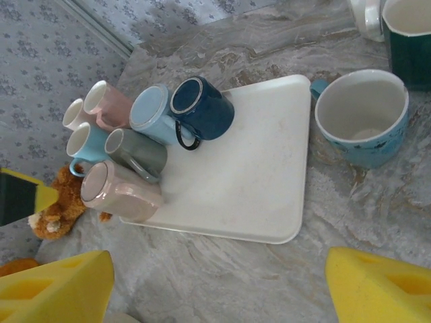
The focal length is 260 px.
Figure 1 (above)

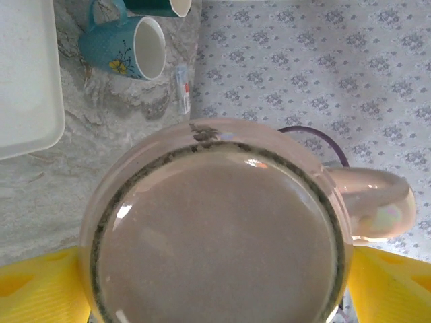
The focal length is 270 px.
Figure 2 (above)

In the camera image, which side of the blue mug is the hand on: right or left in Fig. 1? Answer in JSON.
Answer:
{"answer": "left"}
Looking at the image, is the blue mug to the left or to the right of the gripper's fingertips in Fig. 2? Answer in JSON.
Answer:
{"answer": "left"}
